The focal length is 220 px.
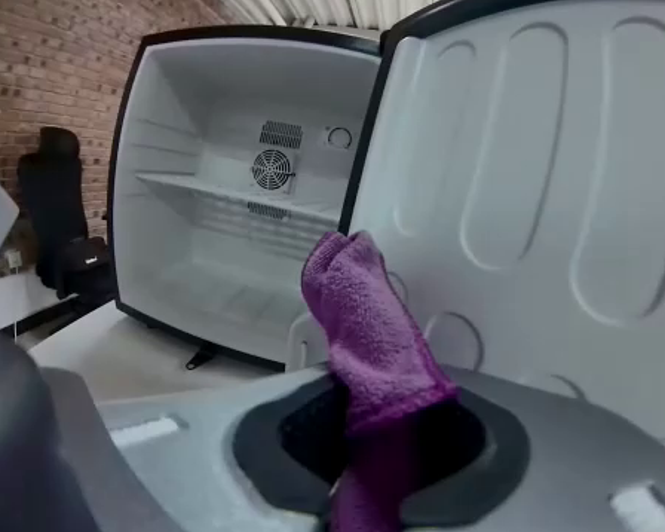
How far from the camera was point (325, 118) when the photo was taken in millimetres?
390

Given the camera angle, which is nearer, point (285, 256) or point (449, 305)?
point (449, 305)

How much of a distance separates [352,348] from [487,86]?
6.22 inches

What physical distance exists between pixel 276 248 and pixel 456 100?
0.442 meters

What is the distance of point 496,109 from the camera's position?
0.084 meters

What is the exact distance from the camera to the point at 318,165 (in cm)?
41.7

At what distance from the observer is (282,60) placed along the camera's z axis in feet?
0.758

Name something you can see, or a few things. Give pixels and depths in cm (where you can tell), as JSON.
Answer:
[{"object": "door", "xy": [615, 216]}, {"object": "cloth", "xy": [370, 336], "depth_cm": 8.8}]

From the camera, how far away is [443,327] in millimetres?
118

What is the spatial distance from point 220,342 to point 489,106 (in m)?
0.410

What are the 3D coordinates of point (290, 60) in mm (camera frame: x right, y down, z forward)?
(-68, -257, 229)

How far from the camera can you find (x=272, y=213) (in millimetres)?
477

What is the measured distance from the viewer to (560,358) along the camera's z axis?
60 millimetres

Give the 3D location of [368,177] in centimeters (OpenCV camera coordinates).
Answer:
(2.5, -6.5, 15.7)

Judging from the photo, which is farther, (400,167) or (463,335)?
(400,167)

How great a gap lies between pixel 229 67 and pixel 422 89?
12.60 inches

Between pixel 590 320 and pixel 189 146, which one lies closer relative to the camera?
pixel 590 320

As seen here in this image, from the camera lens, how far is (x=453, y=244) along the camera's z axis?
11.4 centimetres
